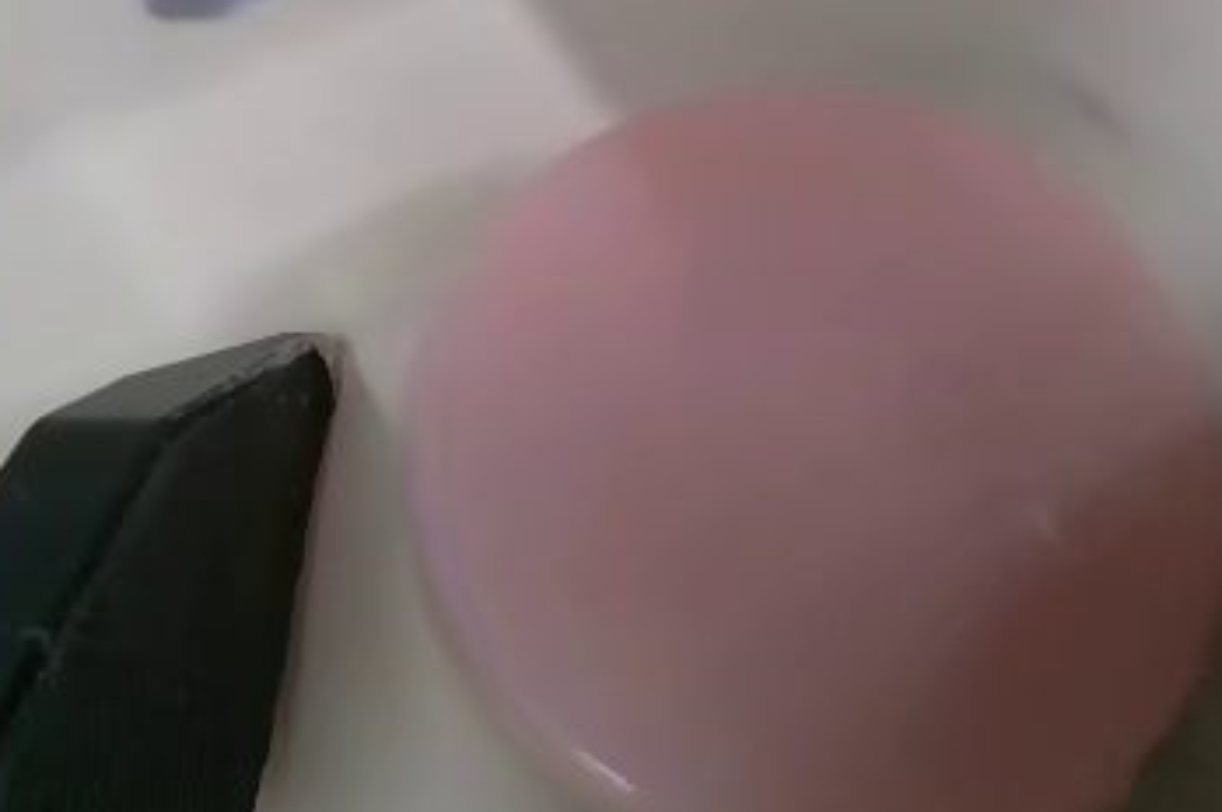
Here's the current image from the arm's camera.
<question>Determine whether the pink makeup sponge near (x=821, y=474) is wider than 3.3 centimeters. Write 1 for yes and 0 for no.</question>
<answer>1</answer>
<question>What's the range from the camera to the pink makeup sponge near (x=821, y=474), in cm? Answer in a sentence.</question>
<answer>The distance from the camera to the pink makeup sponge near (x=821, y=474) is 8.6 centimeters.</answer>
